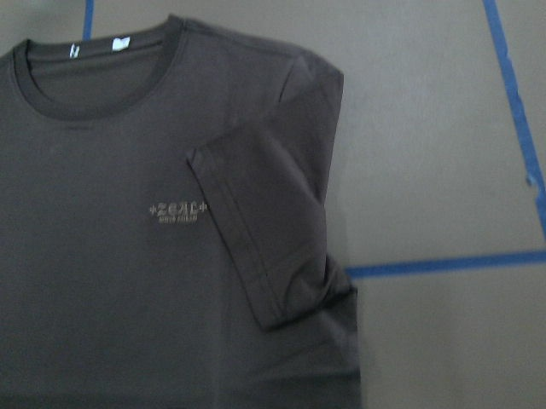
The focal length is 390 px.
Camera-to-surface at <286, 162> range in cm? -> approx. 34.5 cm
Is it the surface at <432, 146> or the surface at <23, 123> that's farther from the camera? -> the surface at <23, 123>
For this image, determine the depth of the surface at <140, 118>. Report lengths in cm. -> approx. 38.7 cm
Between the surface at <432, 146> and the surface at <286, 162>, how far is it in cm? -> approx. 12.3 cm
Does the surface at <281, 13> lie farther from the camera than the surface at <184, 347>? Answer yes or no. -> yes
I'd like the distance from the camera to the surface at <293, 284>. Report lengths in cm. -> approx. 31.7 cm
